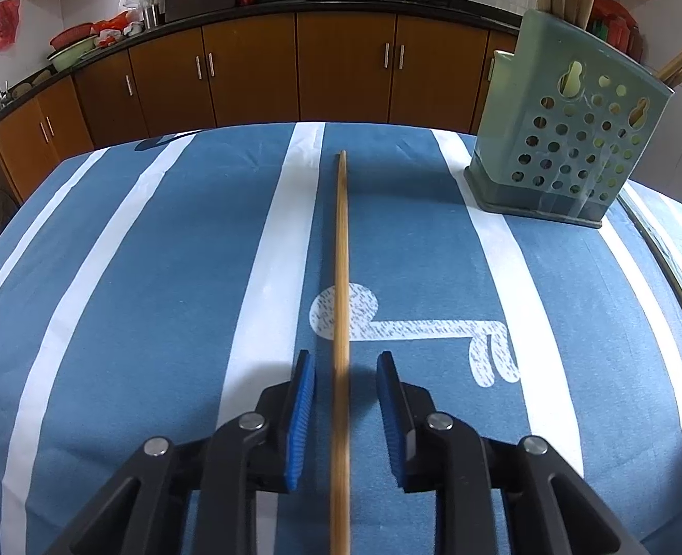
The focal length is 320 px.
Between pixel (207,250) and the blue striped tablecloth located at (150,310), the nearer to the camera turns out to be the blue striped tablecloth located at (150,310).
The wooden chopstick located at (341,269) is at a depth of 16.1cm.
The depth of pixel (336,435) is 10.9cm.
The camera sees the green perforated utensil holder located at (569,138) at a depth of 15.3cm.
A string stretched from the wooden chopstick located at (341,269) to pixel (242,214) would measure 8.1cm.
The distance between the lens and pixel (512,173) is 18.3cm.
Looking at pixel (485,363) and pixel (424,158), what sits nearer the lens is pixel (485,363).
